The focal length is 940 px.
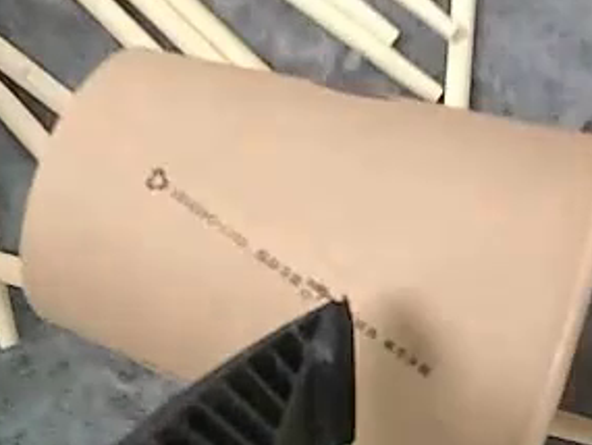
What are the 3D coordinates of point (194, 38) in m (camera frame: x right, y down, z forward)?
(-0.023, -0.041, 0.213)

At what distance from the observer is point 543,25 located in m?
0.216

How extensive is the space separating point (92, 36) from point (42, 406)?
8.1cm

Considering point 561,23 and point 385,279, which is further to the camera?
point 561,23

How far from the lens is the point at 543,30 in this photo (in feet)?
0.709

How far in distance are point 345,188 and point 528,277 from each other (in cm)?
3.4

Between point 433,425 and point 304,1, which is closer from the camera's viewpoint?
point 433,425

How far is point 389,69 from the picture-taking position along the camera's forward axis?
0.693ft

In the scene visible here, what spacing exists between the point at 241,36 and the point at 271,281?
0.081 metres

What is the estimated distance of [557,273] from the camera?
13.3cm

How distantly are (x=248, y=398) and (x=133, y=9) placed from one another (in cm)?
12.8

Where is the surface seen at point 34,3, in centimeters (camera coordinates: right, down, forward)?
(-5.9, -5.0, 21.9)

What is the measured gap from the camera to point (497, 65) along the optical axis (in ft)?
0.705

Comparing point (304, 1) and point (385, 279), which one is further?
point (304, 1)

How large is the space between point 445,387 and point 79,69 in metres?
0.120

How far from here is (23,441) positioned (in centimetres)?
20.6

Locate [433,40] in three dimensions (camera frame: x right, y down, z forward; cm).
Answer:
(3.2, -4.2, 21.5)

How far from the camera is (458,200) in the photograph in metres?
0.143

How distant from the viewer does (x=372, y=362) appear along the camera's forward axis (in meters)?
0.145

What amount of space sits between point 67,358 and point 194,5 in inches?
3.22

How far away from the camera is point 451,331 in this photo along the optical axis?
138mm
